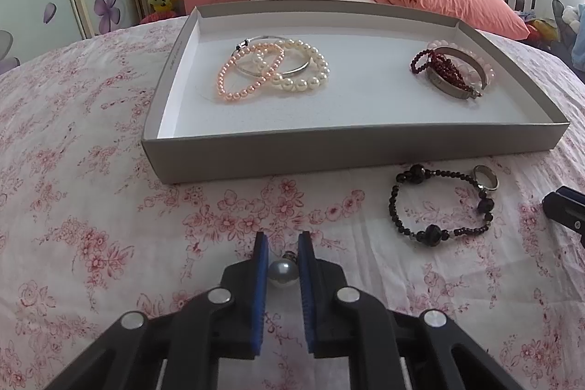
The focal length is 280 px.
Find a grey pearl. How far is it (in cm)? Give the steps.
Location: (283, 273)
Endpoints: (281, 256), (283, 284)
Apparent size = √((283 - 281)² + (284 - 256)²) = 28 px
Physical size ≈ 1.2 cm
Depth = focal length · physical size / apparent size = 280 · 1.2 / 28 = 12.0 cm
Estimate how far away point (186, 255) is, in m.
0.126
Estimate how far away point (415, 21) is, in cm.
28.3
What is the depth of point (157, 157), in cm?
13.3
